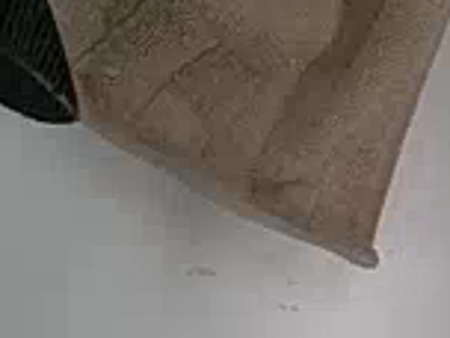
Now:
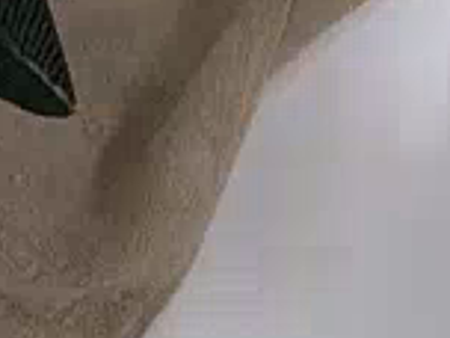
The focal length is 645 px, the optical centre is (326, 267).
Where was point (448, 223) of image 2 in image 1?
out of view
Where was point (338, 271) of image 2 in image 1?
out of view
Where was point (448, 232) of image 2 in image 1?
out of view
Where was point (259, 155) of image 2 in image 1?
out of view
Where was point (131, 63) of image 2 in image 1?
out of view
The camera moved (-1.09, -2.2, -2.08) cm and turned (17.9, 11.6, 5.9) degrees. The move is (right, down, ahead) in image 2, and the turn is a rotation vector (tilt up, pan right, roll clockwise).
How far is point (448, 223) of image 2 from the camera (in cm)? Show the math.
Same point in image 1: out of view, so can't triangulate
Estimated depth ≈ 38.7 cm
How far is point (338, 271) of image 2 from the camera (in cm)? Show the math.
Same point in image 1: out of view, so can't triangulate
Estimated depth ≈ 34.2 cm
